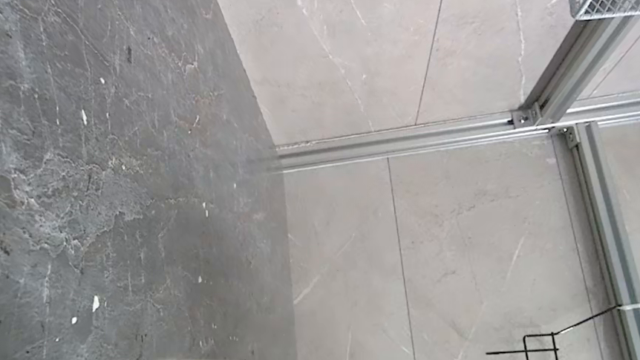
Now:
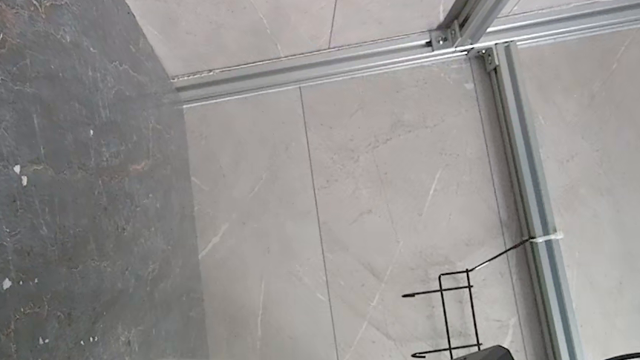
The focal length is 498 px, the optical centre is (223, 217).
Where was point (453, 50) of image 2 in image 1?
[534, 128]
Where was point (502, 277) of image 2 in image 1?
[589, 343]
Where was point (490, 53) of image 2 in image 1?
[571, 132]
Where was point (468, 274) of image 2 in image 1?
[553, 337]
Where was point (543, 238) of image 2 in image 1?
[631, 306]
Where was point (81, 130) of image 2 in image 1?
[230, 183]
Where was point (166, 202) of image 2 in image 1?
[273, 249]
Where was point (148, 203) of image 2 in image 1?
[263, 247]
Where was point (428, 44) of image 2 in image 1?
[509, 123]
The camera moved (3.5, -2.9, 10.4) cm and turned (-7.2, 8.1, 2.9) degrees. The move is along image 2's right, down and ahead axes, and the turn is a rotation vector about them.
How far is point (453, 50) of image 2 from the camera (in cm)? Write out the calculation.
Same point in image 1: (534, 128)
Lens distortion: small, but non-square pixels can throw off triangulation
Estimated depth: about 72.7 cm
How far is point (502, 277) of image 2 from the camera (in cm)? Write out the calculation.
Same point in image 1: (589, 343)
Lens distortion: small, but non-square pixels can throw off triangulation
Estimated depth: about 70.5 cm
